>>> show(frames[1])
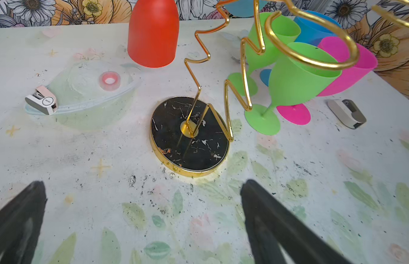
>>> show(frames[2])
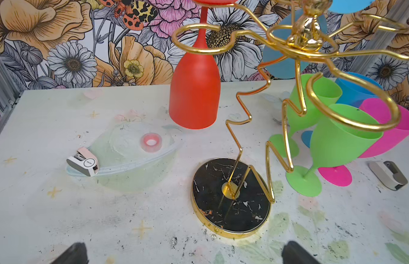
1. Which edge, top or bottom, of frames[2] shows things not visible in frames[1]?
Top.
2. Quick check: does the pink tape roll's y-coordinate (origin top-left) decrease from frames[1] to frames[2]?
No.
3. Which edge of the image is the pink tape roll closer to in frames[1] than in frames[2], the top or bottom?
Top.
